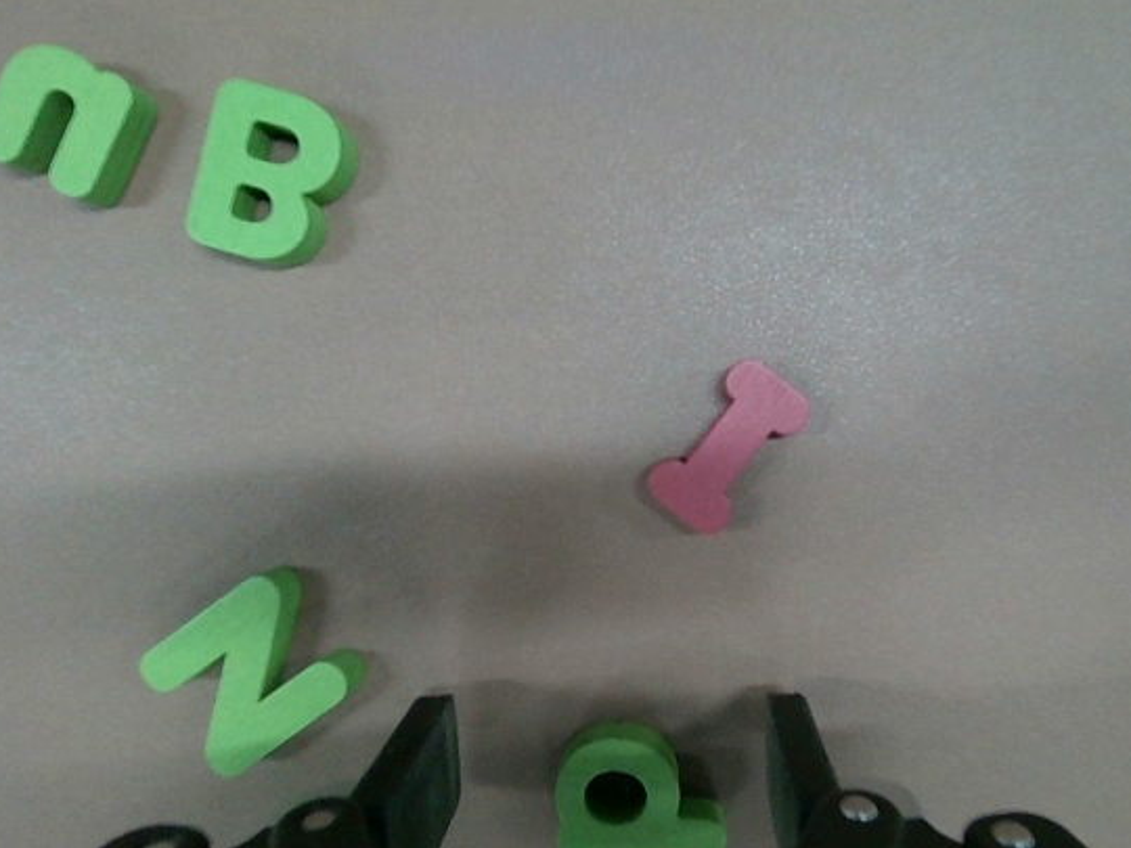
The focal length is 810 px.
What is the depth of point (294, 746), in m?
0.159
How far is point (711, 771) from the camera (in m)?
0.159
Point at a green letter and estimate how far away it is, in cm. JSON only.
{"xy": [237, 179], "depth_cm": 14.7}
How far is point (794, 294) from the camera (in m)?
0.154
